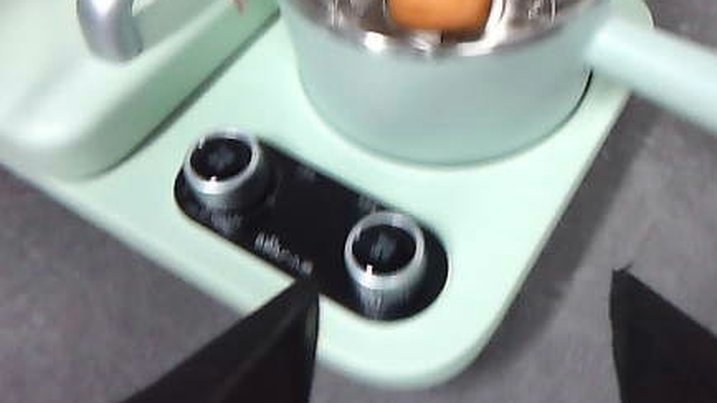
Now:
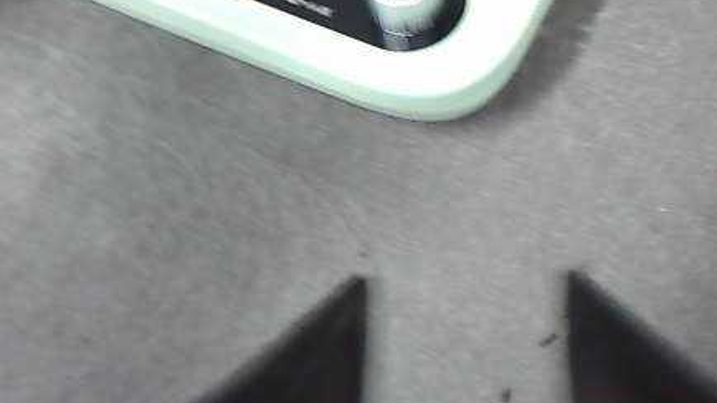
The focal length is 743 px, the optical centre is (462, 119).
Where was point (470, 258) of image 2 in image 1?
out of view
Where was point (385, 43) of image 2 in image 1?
[362, 312]
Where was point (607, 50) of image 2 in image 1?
[580, 314]
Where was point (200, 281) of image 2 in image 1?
out of view
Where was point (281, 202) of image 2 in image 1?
out of view
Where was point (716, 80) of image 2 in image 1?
hidden
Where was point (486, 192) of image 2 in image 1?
out of view
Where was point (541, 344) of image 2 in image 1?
out of view
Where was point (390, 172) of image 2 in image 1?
out of view
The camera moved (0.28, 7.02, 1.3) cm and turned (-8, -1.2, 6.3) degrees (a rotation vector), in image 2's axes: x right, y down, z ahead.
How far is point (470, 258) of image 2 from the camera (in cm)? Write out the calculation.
Match in image 1: out of view, so can't triangulate
Depth by eye ≈ 31.4 cm
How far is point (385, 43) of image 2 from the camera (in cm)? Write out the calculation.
Match in image 1: (362, 312)
Lens distortion: small
Without the rotation = (362, 312) rotated by (8, 1.2, -6.3) degrees = (396, 213)
Disparity in y = 213 − 43 = 170 px
Pixels from centre = 213 − 119 = 94 px
Depth = (focal length × move down − pixels from centre × move ahead) / disparity = (743 × 7.02 − 94 × 1.3) / 170 = (5215.86 − 122.2) / 170 = 5093.66 / 170 = 30.0 cm
